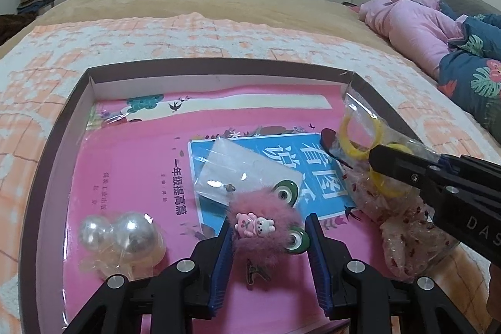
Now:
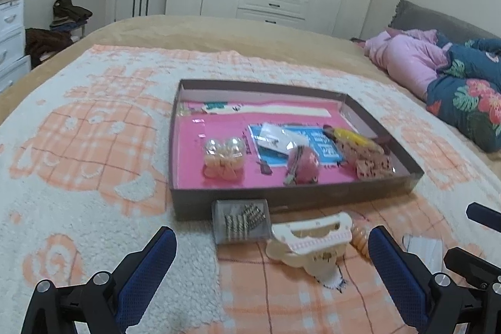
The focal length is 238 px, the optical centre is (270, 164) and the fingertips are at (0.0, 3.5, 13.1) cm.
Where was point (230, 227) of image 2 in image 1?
out of view
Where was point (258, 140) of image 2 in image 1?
[198, 182]
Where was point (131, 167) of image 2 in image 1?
[13, 248]
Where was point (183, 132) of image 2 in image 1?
[80, 169]
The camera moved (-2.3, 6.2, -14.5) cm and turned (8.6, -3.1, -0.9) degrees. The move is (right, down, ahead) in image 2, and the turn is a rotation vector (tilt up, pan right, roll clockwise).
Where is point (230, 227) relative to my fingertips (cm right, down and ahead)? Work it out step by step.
Same point in image 1: out of view, so can't triangulate
Depth by eye ≈ 17.0 cm
Right of the camera ≈ -3.0 cm
Down from the camera ≈ 4.6 cm
From the fingertips = (right, down, depth) − fingertips = (-3.0, 4.6, 17.0) − (0.0, 3.5, 13.1) = (-3.0, 1.1, 3.9) cm
Would the fingertips close on that exact spot? no
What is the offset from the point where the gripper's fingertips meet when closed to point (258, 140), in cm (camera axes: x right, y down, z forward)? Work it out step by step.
Same point in image 1: (198, 182)
Lens distortion: small
Without the rotation = (198, 182) rotated by (-8.6, 3.1, 0.9) degrees = (210, 217)
Disparity in y = 217 − 140 = 77 px
Pixels from centre = 217 − 164 = 53 px
Depth = (focal length × move down − pixels from centre × move ahead) ÷ disparity = (238 × 6.2 − 53 × (-14.5)) ÷ 77 = (1475.6 − (-768.5)) ÷ 77 = 2244.1 ÷ 77 = 29.1 cm
Right of the camera = (x − centre x) × depth ÷ focal length = (258 − 270) × 29.1 ÷ 238 = -1.5 cm
Down from the camera = (y − centre y) × depth ÷ focal length = (140 − 164) × 29.1 ÷ 238 = -2.9 cm
From the fingertips = (right, down, depth) − fingertips = (-1.5, -2.9, 29.1) − (0.0, 3.5, 13.1) = (-1.5, -6.4, 16.0) cm
Would the fingertips close on that exact spot? no
